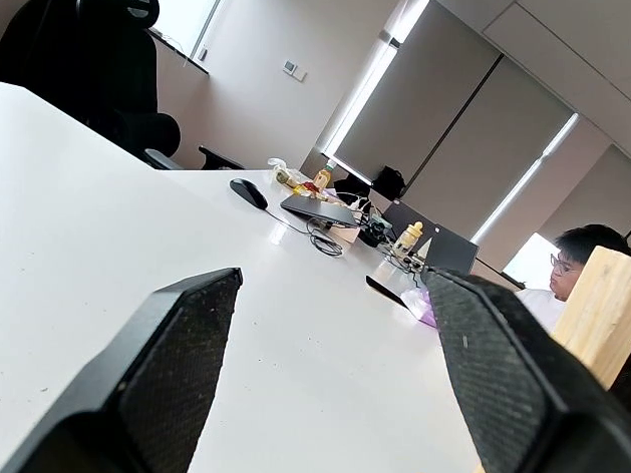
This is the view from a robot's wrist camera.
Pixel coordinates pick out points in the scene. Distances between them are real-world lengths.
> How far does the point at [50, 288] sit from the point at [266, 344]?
17.6 centimetres.
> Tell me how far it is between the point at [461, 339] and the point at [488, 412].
1.7 centimetres.
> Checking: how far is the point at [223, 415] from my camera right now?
20.7 centimetres.
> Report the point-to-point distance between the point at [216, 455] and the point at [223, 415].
2.8 centimetres.
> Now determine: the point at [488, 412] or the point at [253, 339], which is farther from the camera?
The point at [253, 339].
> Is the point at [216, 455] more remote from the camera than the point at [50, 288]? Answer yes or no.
No.
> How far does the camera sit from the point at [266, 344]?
30.2 centimetres.
